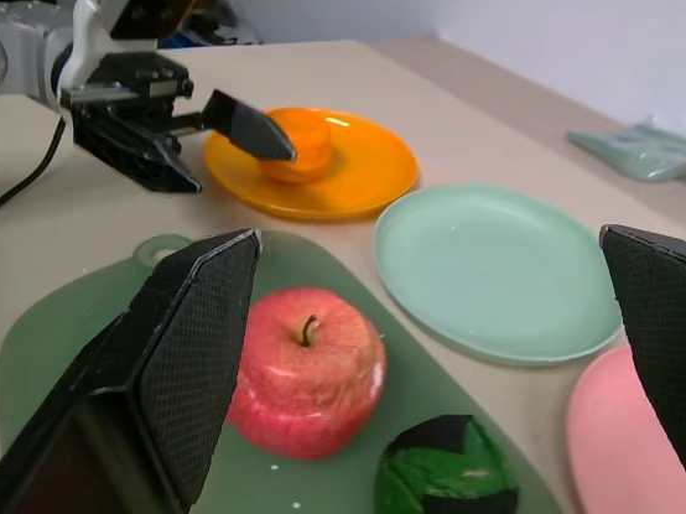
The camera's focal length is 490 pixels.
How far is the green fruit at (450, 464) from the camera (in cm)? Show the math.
Physical size ~ 5.3 cm
Opposite edges: (380, 464), (507, 464)
Apparent size = 507 - 380 = 127 px
Depth = focal length * physical size / apparent size = 490 * 5.3 / 127 = 20.4 cm
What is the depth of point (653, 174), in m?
0.579
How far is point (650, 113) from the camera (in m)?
0.696
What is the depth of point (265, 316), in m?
0.231
